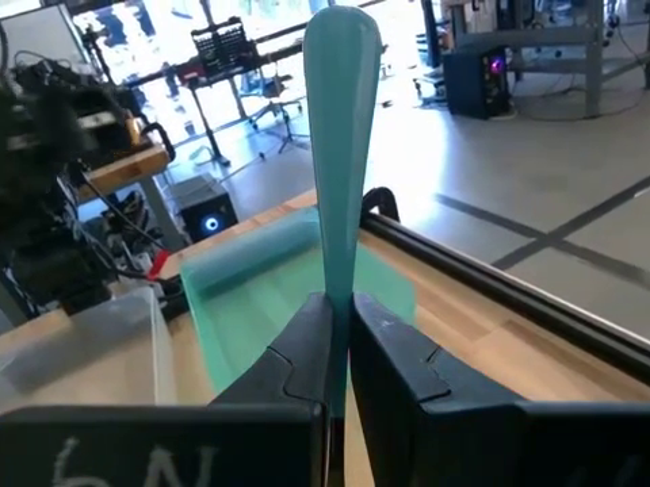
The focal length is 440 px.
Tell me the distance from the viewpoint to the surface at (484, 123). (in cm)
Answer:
It's 334.3 centimeters away.
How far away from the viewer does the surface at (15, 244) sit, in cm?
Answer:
Depth: 41.3 centimeters.
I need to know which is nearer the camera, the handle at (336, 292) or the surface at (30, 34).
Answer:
That's the handle at (336, 292).
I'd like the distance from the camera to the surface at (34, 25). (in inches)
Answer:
The depth is 133.5 inches.
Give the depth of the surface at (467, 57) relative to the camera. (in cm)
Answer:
That's 326.8 centimeters.
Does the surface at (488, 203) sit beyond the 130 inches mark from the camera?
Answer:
no
